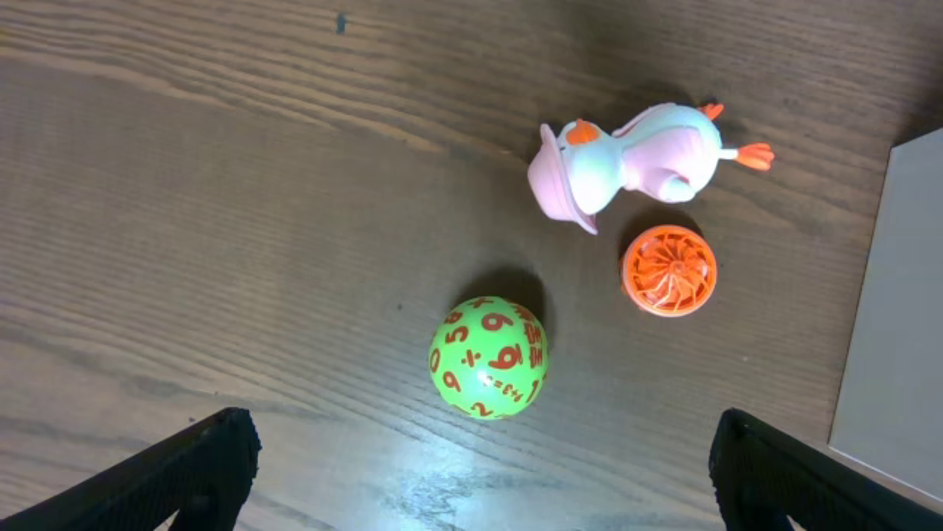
Prompt: To swap the orange toy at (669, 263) and the green ball, which way should someone at the camera slide the orange toy, right or left?
Response: Left.

Prompt: If the gripper closed right now aiming at the orange toy, on which side of the orange toy, from the camera's view, would the gripper close, left or right?
Response: Left.

Prompt: With image rows numbered from the top starting at zero, is the row number of the green ball smaller than that of the orange toy?
Response: No.

